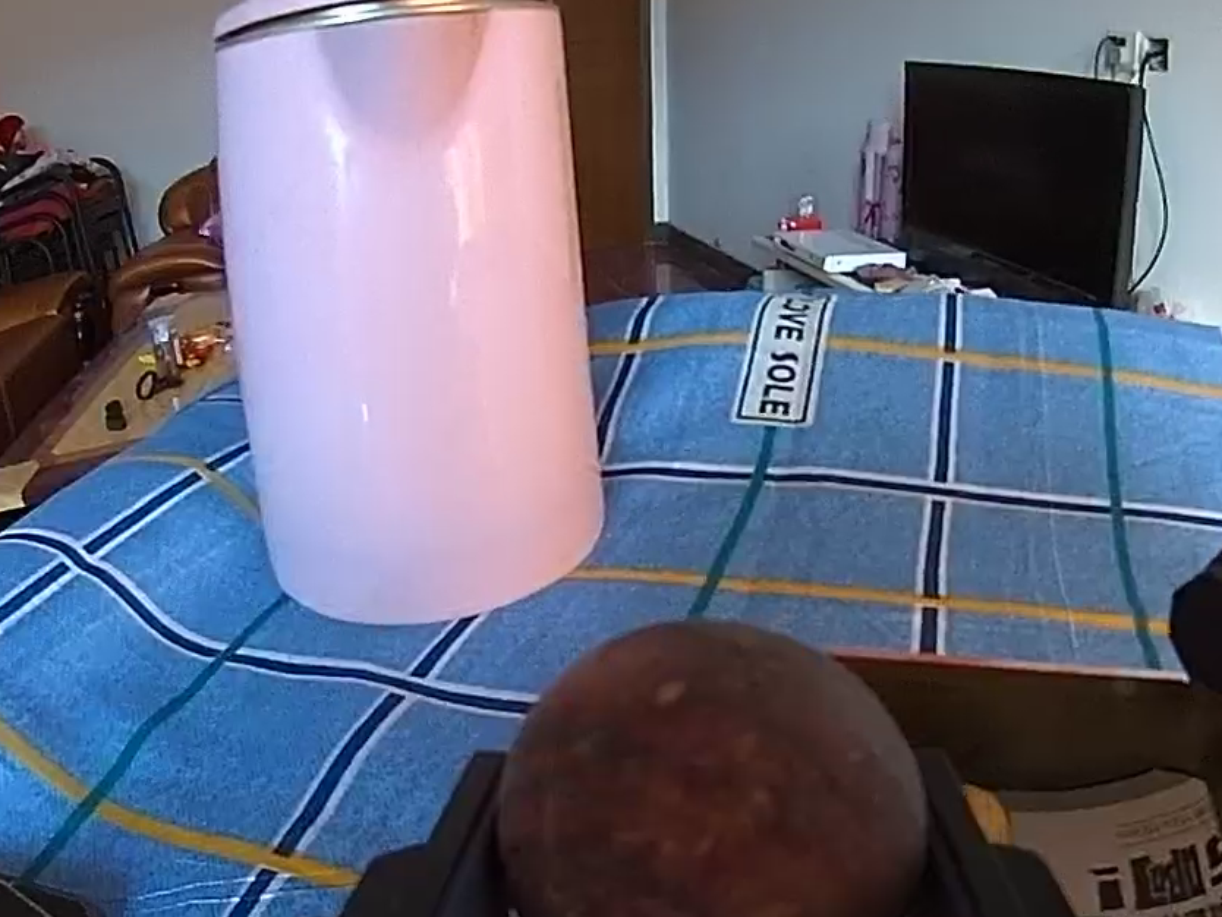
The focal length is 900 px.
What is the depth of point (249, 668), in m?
0.27
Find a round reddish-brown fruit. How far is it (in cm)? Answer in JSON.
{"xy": [711, 822], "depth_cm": 8.1}
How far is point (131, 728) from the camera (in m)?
0.24
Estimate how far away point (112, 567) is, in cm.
28.2
